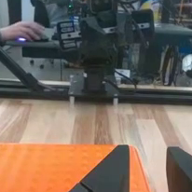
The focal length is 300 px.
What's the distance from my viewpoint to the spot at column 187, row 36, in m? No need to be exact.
1.24 m

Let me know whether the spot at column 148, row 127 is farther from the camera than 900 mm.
No

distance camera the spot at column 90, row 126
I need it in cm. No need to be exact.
62 cm

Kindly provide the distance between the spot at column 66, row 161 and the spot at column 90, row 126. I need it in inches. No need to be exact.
10 in

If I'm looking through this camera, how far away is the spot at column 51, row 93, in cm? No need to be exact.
77 cm

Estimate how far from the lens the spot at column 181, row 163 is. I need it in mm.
87 mm

